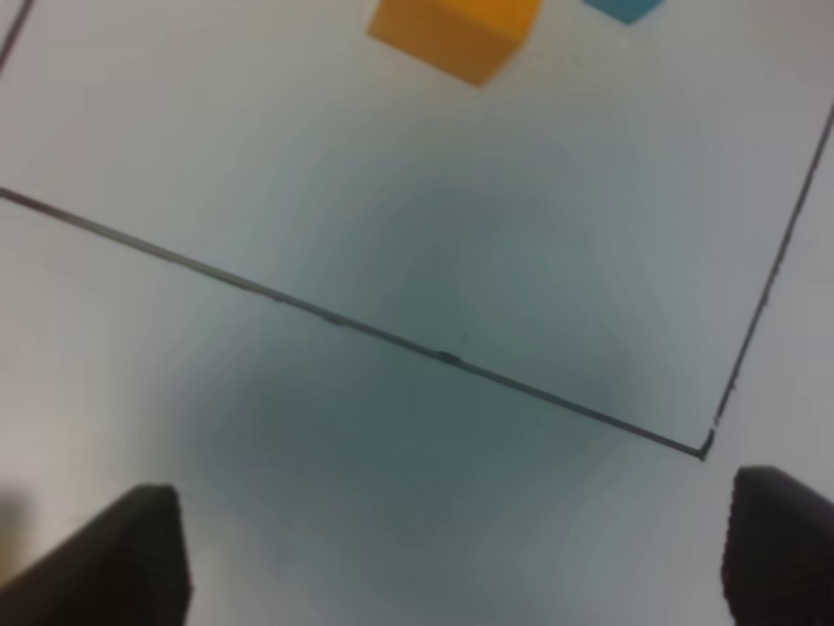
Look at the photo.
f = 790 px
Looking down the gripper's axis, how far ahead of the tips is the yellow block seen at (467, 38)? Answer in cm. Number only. 13.3
